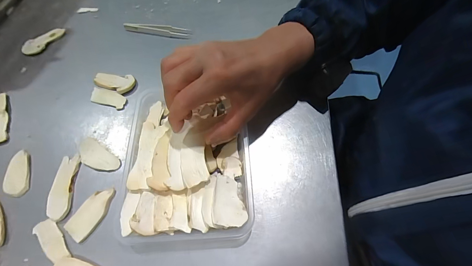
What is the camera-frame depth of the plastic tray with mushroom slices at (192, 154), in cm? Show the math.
Edges: (160, 90), (160, 241)
Actual size across the line of sight ≈ 16.9 cm
Size in pixels = 241 - 90 = 151 px
Focal length ≈ 230 px
Depth = focal length * actual size / size in pixels = 230 * 16.9 / 151 = 25.7 cm
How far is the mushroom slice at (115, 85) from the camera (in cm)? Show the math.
Edges: (93, 81), (135, 84)
Actual size across the line of sight ≈ 5.9 cm
Size in pixels = sqrt((135 - 93)^2 + (84 - 81)^2) = 42 px
Depth = focal length * actual size / size in pixels = 230 * 5.9 / 42 = 32.3 cm
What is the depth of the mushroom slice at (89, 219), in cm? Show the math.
Edges: (113, 188), (71, 237)
Actual size across the line of sight ≈ 6.8 cm
Size in pixels = sqrt((113 - 71)^2 + (237 - 188)^2) = 65 px
Depth = focal length * actual size / size in pixels = 230 * 6.8 / 65 = 24.1 cm
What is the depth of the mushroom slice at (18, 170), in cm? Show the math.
Edges: (20, 150), (17, 197)
Actual size across the line of sight ≈ 5.4 cm
Size in pixels = sqrt((20 - 17)^2 + (197 - 150)^2) = 47 px
Depth = focal length * actual size / size in pixels = 230 * 5.4 / 47 = 26.4 cm
